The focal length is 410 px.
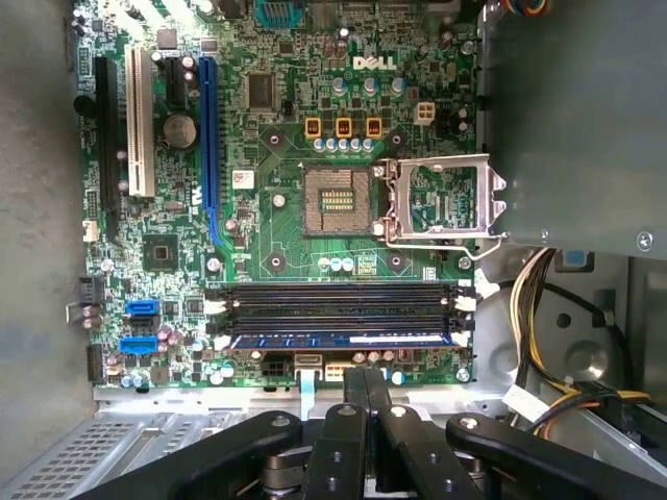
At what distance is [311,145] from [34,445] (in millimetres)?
225

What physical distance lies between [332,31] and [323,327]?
0.18 metres

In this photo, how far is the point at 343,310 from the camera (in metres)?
0.26

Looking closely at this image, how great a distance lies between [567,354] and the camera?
10.83 inches

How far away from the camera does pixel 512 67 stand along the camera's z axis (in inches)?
8.82

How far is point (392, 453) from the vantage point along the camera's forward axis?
99mm

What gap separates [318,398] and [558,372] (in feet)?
0.53

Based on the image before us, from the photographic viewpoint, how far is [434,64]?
0.820 feet

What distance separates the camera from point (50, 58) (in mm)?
232

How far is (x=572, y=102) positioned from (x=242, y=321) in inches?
8.10

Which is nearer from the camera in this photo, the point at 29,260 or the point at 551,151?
the point at 551,151

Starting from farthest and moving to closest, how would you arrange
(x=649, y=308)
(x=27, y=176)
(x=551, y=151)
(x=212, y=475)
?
(x=649, y=308) → (x=27, y=176) → (x=551, y=151) → (x=212, y=475)

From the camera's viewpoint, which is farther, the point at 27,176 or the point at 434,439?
the point at 27,176

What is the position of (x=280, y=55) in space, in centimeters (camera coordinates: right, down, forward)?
(-3.3, -12.1, 25.0)

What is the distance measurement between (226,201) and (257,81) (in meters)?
0.08

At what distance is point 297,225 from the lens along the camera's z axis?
10.12 inches

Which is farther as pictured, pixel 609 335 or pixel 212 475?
pixel 609 335

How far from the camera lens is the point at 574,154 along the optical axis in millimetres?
168

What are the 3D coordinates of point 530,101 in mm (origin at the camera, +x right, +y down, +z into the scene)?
(99, -77, 205)

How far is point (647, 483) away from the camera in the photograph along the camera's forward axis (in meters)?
0.08

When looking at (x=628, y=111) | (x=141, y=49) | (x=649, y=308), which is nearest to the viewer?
(x=628, y=111)

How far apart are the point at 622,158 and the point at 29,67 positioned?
28.0cm

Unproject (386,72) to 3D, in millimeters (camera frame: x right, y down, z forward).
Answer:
(32, -111, 251)
